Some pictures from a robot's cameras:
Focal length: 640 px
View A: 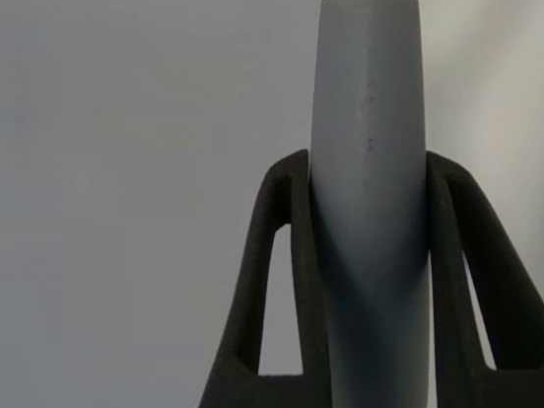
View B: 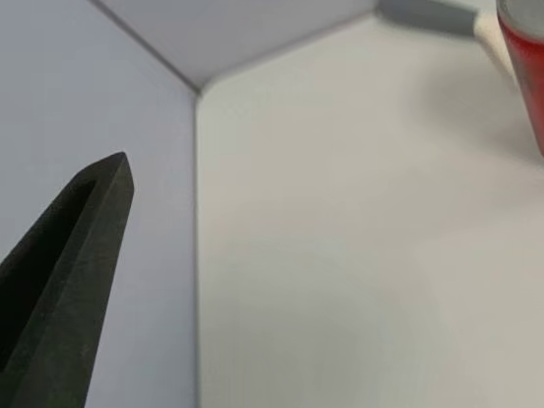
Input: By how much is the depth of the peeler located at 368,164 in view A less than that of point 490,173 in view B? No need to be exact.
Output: 31 cm
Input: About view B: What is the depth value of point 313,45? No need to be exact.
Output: ~54 cm
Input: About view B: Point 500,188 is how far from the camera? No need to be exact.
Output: ~41 cm
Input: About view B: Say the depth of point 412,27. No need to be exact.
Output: ~50 cm
